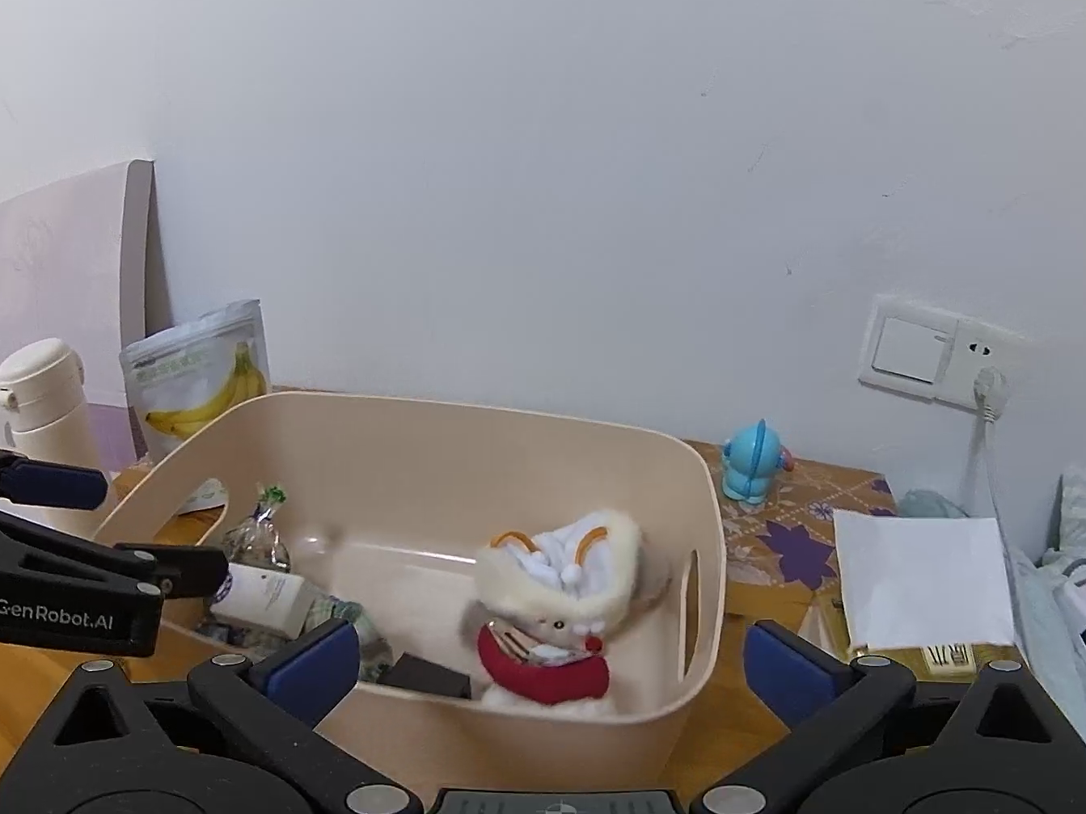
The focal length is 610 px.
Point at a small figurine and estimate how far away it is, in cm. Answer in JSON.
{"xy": [756, 454], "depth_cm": 47.3}
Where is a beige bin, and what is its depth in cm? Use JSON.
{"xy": [405, 487], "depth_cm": 39.3}
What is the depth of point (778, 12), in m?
0.362
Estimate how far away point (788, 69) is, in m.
0.390
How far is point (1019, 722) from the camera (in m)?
0.068
